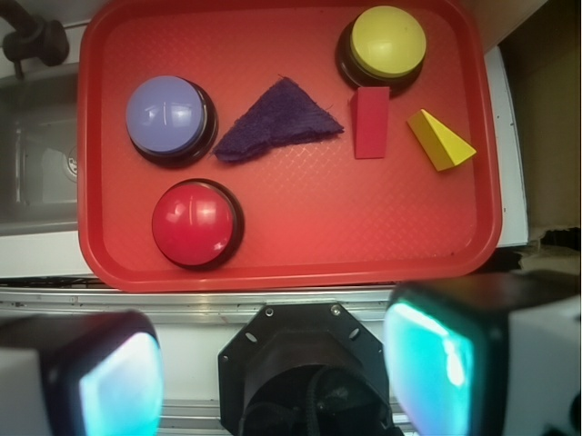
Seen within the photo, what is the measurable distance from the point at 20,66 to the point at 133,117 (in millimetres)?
175

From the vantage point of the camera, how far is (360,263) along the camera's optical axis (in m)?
0.290

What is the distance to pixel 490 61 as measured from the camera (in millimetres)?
309

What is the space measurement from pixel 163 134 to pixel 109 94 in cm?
9.0

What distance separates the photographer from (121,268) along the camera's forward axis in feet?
0.936

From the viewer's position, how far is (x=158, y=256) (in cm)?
28.8

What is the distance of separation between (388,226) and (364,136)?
91 millimetres

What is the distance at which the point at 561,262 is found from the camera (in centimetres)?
27.7

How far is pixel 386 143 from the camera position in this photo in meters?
0.294

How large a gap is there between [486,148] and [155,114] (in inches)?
12.60

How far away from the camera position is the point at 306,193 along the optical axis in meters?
0.293

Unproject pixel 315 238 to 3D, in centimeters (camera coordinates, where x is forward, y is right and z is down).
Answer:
(29.1, 3.7, 1.6)

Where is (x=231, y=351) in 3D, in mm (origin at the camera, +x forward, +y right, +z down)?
(264, -40, 115)

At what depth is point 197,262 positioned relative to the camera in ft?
0.886

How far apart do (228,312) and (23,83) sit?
33.1 centimetres

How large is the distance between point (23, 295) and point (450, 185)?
0.449m

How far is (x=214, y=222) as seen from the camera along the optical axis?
0.857ft

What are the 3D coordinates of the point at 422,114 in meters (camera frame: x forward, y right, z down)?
(0.274, 0.137, -0.101)
